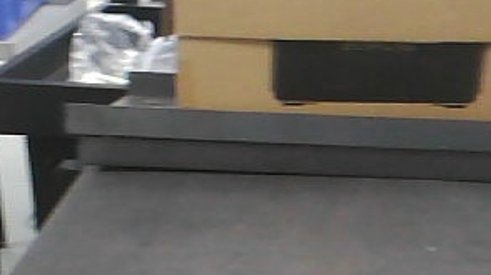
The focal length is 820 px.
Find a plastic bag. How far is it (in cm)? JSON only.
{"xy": [107, 39], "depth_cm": 146.2}
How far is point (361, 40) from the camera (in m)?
0.93
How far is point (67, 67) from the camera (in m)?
1.60
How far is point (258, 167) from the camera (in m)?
0.98
